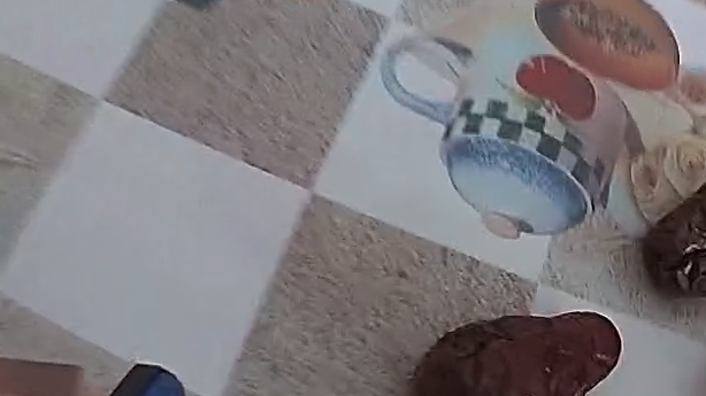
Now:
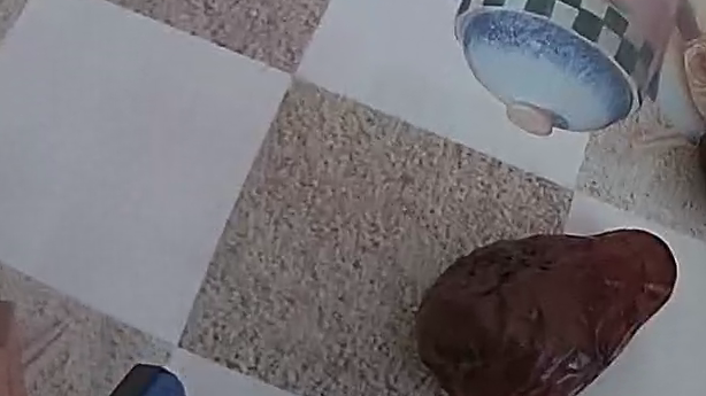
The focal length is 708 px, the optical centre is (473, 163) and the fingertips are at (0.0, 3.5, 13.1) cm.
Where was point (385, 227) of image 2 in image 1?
[385, 312]
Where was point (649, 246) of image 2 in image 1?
[597, 324]
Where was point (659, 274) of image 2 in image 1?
[606, 347]
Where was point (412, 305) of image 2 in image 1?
[407, 374]
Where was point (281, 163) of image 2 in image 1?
[302, 260]
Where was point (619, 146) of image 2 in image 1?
[575, 246]
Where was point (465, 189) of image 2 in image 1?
[450, 283]
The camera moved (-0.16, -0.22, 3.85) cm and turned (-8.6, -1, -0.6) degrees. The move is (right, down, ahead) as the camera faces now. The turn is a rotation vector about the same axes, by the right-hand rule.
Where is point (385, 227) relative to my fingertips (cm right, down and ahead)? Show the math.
In image 1: (385, 312)
Lens distortion: too large to triangulate
Estimated depth ≈ 14.5 cm
Right of the camera = (x − centre x) × depth / focal length = (385 − 473) × 14.5 / 708 = -1.8 cm
Down from the camera = (y − centre y) × depth / focal length = (227 − 163) × 14.5 / 708 = 1.3 cm
From the fingertips = (right, down, depth) − fingertips = (-1.8, 1.3, 14.5) − (0.0, 3.5, 13.1) = (-1.8, -2.2, 1.4) cm
Between the fingers? no
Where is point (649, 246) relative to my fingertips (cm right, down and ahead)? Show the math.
In image 1: (597, 324)
Lens distortion: small
With the camera's turn undone = (597, 324) rotated by (8.6, 1, 0.6) degrees = (606, 217)
Disparity in x = 606 − 649 = -43 px
Pixels from centre = 606 − 473 = 133 px
Depth = (focal length × move right − pixels from centre × move ahead) / disparity = (708 × (-0.16) − 133 × 3.85) / (-43) = (-113.28 − 512.05) / (-43) = -625.33 / (-43) = 14.5 cm
Right of the camera = (x − centre x) × depth / focal length = (649 − 473) × 14.5 / 708 = 3.6 cm
Down from the camera = (y − centre y) × depth / focal length = (246 − 163) × 14.5 / 708 = 1.7 cm
From the fingertips = (right, down, depth) − fingertips = (3.6, 1.7, 14.5) − (0.0, 3.5, 13.1) = (3.6, -1.8, 1.4) cm
Between the fingers? no
